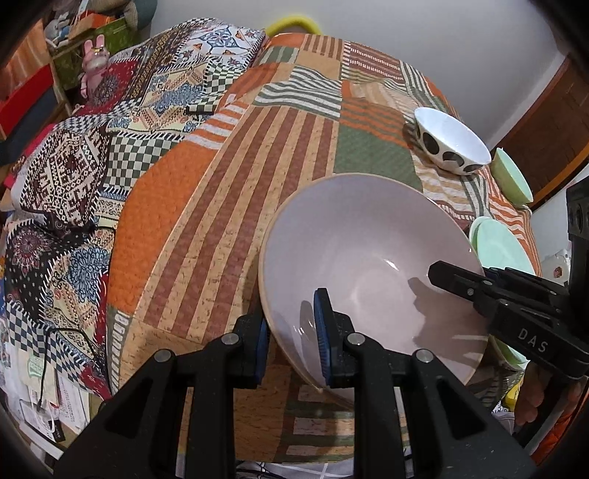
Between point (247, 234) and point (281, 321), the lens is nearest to point (281, 321).
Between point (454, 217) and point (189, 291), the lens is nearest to point (189, 291).
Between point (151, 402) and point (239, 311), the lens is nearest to point (151, 402).
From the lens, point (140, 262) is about 15 centimeters away.
